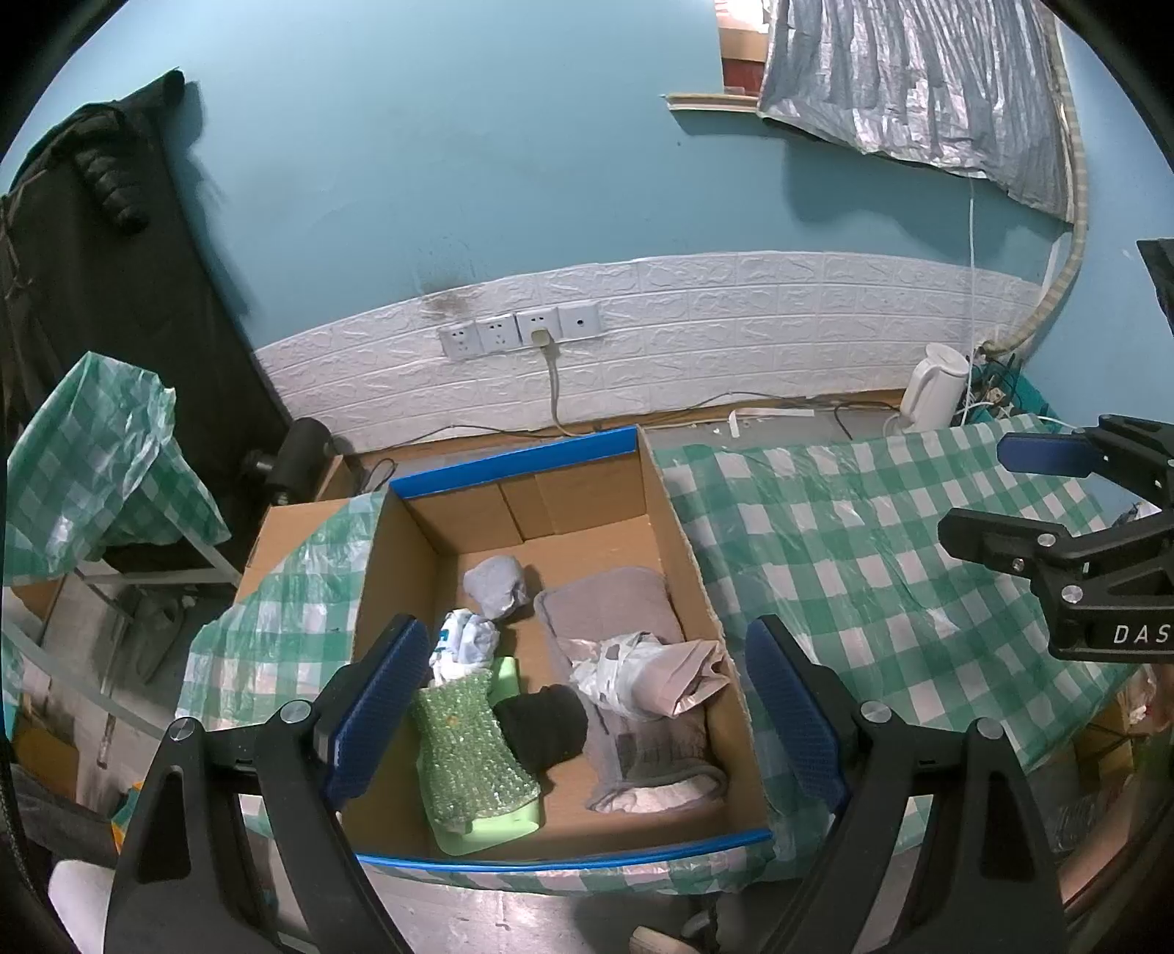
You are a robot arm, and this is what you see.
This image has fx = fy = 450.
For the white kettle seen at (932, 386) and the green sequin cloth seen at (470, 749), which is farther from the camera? The white kettle sits farther back.
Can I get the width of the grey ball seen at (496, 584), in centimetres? Approximately 4.9 cm.
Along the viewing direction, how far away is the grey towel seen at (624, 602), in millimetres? The grey towel seen at (624, 602) sits about 350 mm away.
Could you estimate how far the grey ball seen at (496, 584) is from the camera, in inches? Around 14.2 in.
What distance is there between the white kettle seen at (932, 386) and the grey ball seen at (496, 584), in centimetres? Around 97.6 cm.
